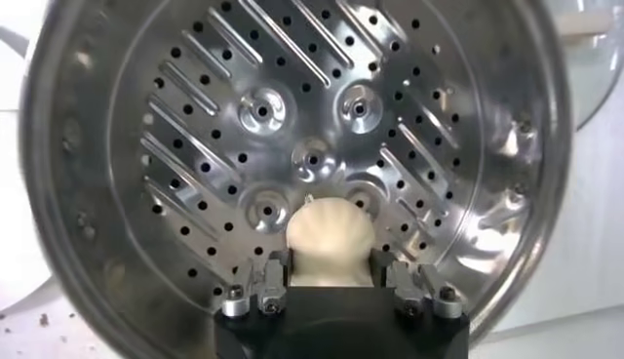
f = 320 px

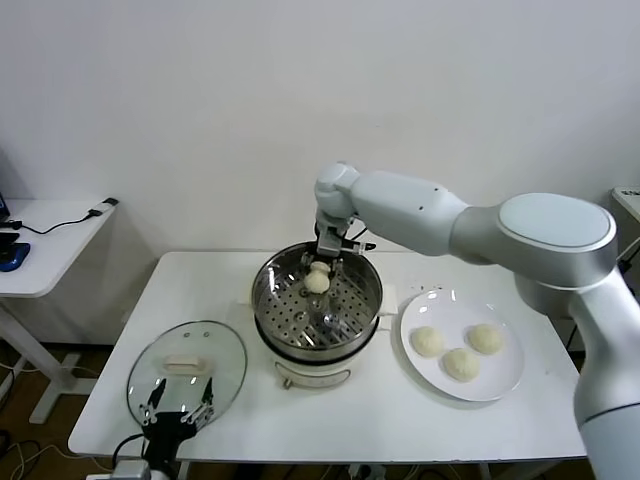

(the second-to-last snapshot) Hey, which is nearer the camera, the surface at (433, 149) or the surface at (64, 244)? The surface at (64, 244)
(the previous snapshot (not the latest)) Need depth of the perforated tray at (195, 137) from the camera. 22.1 centimeters
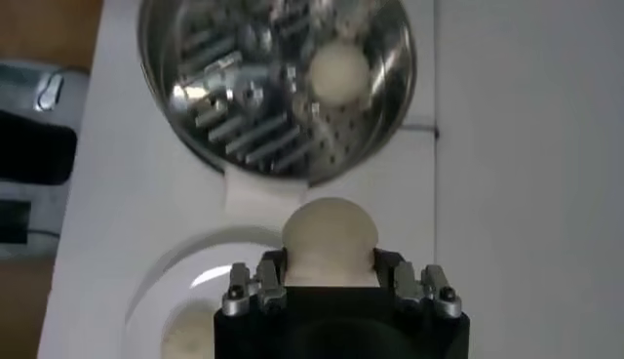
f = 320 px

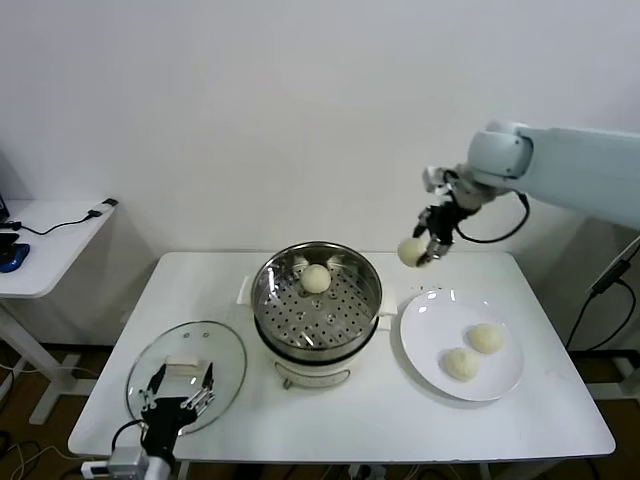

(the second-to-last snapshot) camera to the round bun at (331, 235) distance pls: 21.4 centimeters
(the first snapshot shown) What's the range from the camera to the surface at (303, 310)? 14.6 centimeters
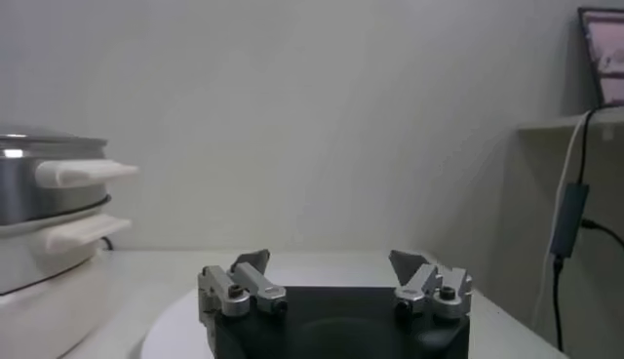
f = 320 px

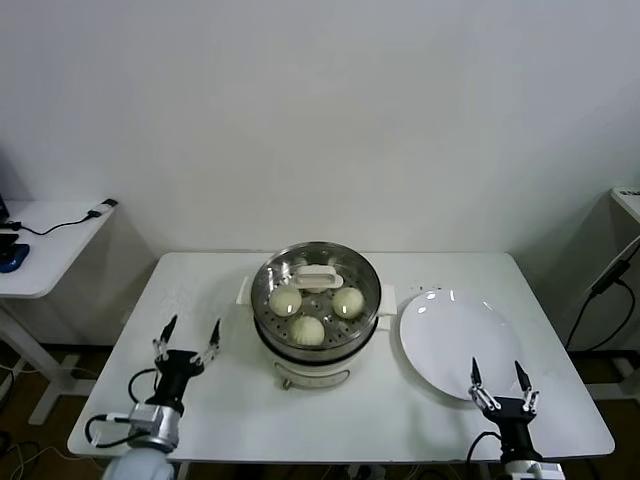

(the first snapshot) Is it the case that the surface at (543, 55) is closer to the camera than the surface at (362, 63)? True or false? True
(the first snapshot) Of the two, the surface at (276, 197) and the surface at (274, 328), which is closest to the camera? The surface at (274, 328)
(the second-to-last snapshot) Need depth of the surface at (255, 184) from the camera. 65.7 centimeters
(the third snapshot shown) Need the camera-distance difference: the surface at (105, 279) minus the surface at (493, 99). -13.8 centimeters
